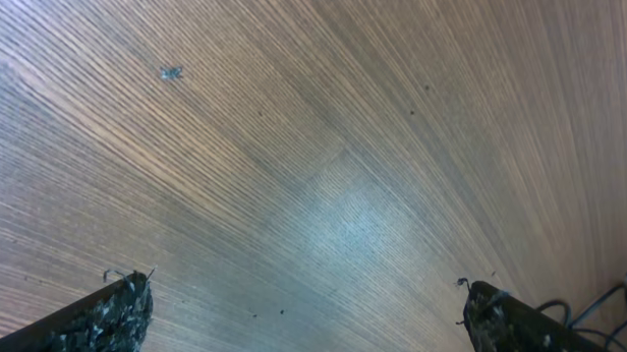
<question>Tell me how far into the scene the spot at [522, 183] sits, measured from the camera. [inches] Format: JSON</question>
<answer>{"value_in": 13.3}</answer>
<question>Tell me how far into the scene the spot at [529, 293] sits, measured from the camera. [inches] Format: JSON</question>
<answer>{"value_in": 17.6}</answer>
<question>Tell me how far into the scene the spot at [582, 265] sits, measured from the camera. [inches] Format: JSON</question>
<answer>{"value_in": 18.6}</answer>
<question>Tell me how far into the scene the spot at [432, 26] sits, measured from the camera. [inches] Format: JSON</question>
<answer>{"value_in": 8.9}</answer>
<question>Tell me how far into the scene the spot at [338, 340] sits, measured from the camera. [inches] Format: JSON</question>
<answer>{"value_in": 12.9}</answer>
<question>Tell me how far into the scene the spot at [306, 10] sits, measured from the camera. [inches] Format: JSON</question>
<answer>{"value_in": 7.6}</answer>
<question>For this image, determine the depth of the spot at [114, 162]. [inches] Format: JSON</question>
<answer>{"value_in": 7.3}</answer>
